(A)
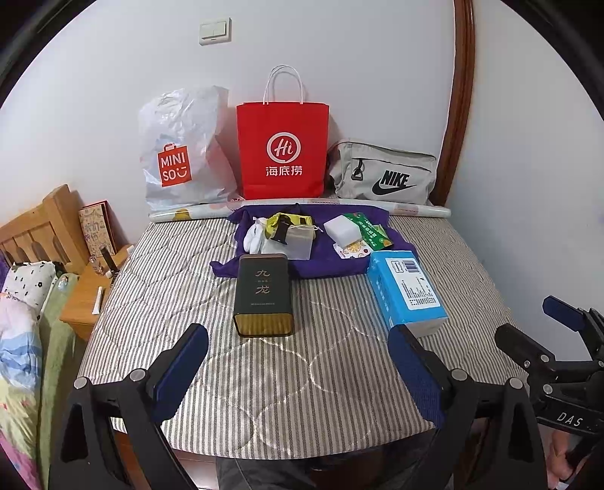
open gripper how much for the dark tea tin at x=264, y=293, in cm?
Close to 7.9cm.
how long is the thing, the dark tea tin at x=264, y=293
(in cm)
It's 12.9cm long.
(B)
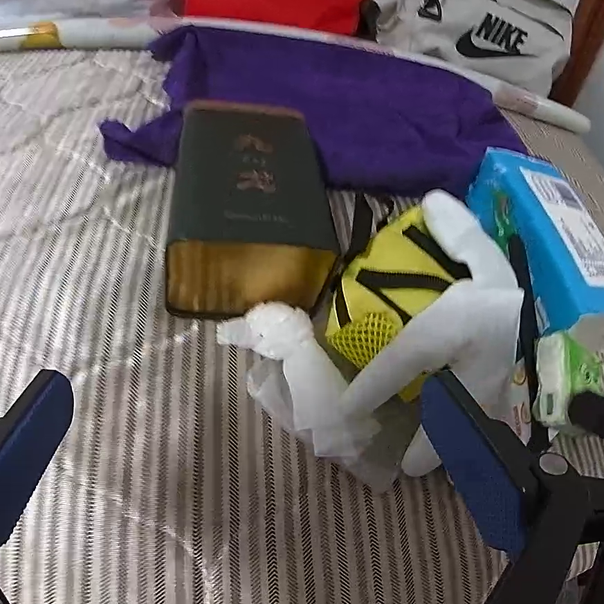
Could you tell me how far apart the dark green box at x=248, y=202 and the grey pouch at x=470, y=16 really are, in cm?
Best guess: 48.1cm.
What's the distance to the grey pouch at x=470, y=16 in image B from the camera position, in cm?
Roughly 44.1cm from the viewpoint.
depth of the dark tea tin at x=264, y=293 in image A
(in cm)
Looks like 31.5cm.
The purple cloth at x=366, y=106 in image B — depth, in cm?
Its depth is about 39.1cm.
